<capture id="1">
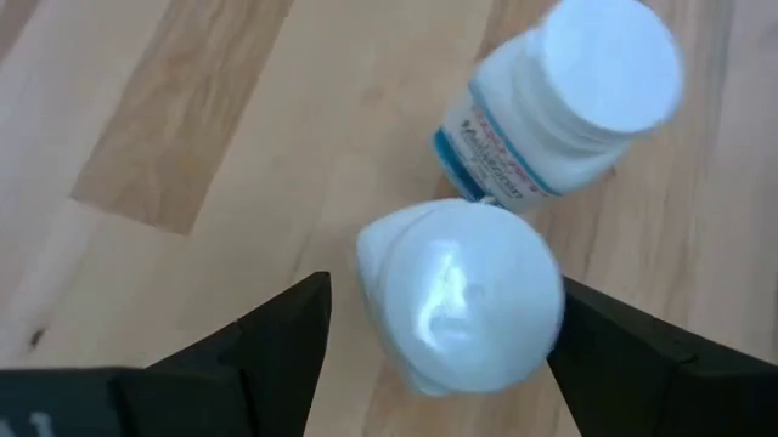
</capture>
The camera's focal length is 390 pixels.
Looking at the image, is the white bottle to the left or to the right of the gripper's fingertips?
right
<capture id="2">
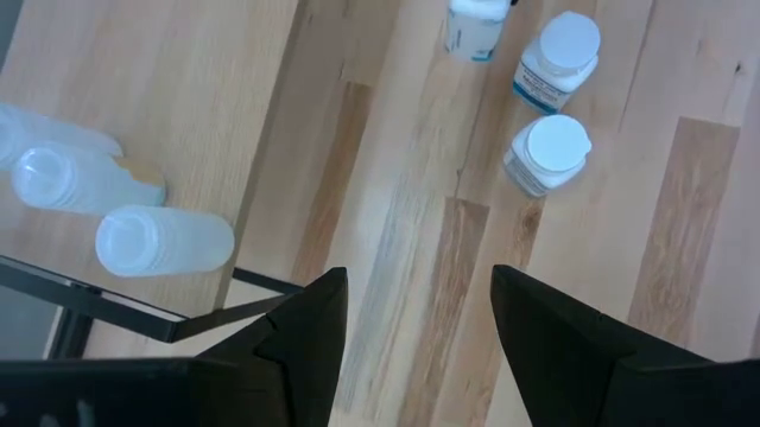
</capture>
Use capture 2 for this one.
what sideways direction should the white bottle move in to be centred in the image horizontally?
left
